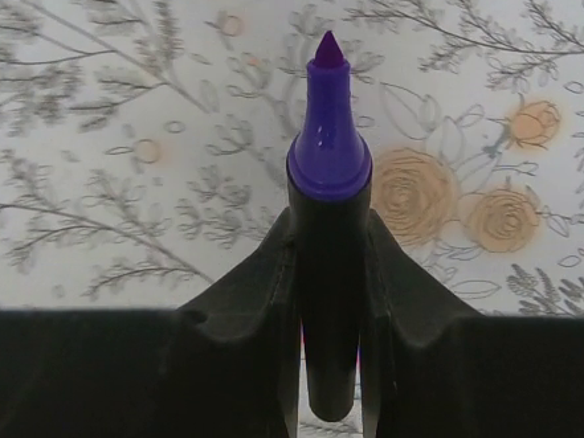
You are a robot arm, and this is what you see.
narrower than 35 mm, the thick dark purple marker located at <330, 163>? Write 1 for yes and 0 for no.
1
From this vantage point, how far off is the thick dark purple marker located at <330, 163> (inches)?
3.8 in
